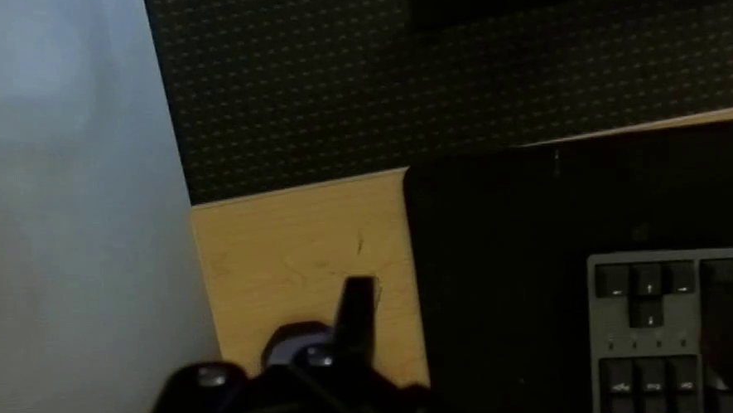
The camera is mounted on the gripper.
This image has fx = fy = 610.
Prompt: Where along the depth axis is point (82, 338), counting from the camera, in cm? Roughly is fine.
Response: 82 cm

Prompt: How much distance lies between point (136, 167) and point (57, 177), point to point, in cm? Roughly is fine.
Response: 21 cm

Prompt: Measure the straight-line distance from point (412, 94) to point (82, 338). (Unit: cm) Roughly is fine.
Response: 66 cm

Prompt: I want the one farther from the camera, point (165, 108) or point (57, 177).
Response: Point (165, 108)

